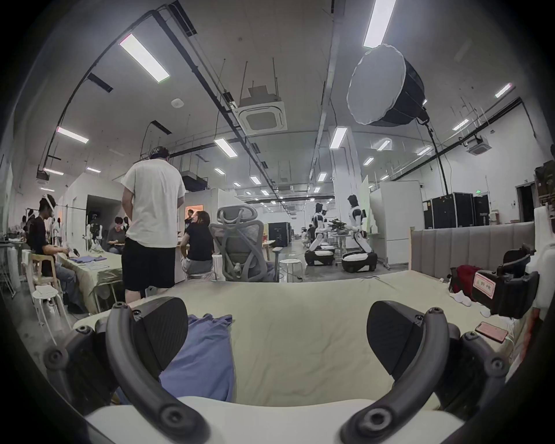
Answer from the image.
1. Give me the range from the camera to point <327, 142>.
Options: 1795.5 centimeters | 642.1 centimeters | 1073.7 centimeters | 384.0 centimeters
642.1 centimeters
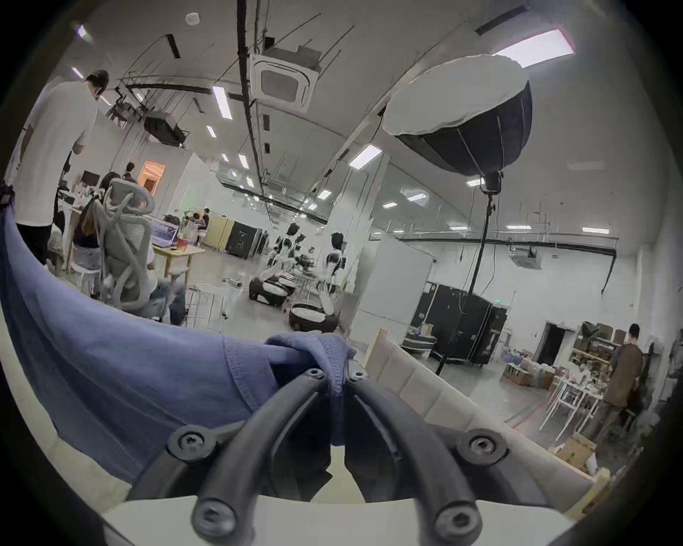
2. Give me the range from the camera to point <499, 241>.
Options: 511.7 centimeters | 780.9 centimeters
511.7 centimeters
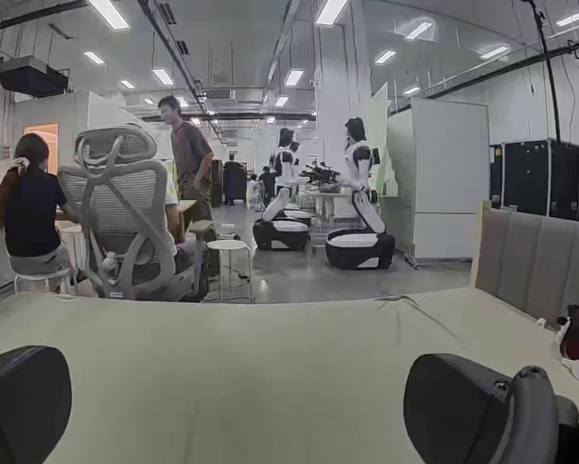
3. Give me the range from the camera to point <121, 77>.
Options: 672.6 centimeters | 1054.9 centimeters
672.6 centimeters
